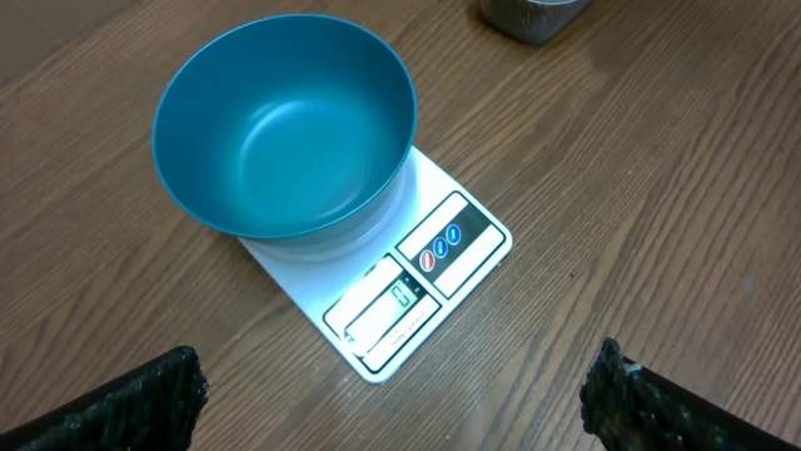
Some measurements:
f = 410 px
what in-plane offset gets the end effector aligned with the bright blue bowl at 285,125 in the wrist cam view
(A) 9.3 centimetres to the right / 0.2 centimetres up
(B) 9.3 centimetres to the left / 0.2 centimetres up
Answer:
B
What's the spacing between the jaw tips and the white scale at 466,238?
(A) 48.0 centimetres
(B) 22.0 centimetres
Answer:
B
how far till the fingertips are even with the bright blue bowl at 285,125
(A) 18.2 centimetres
(B) 25.6 centimetres
(C) 12.9 centimetres
Answer:
B
